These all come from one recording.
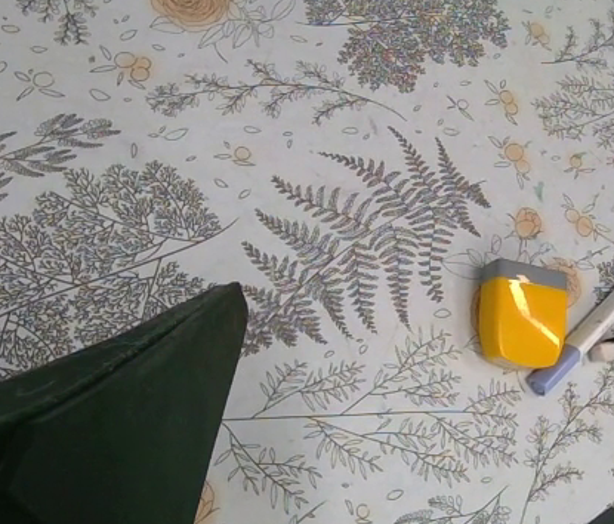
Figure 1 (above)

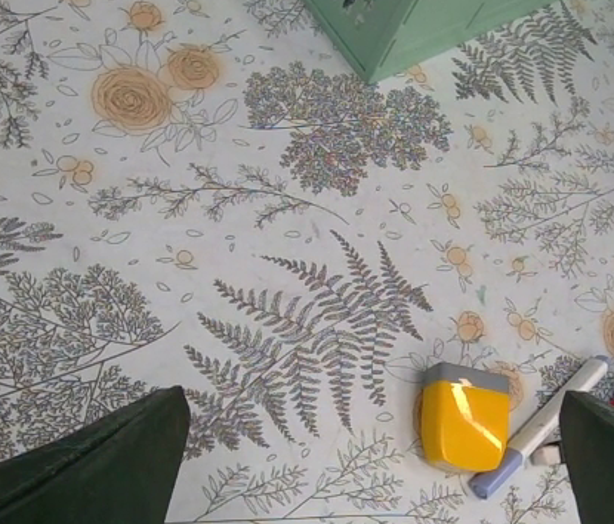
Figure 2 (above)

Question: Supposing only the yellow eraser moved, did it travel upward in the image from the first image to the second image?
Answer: No.

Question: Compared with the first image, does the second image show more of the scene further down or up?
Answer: Up.

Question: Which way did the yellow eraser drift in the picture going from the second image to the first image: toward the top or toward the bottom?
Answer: Toward the top.

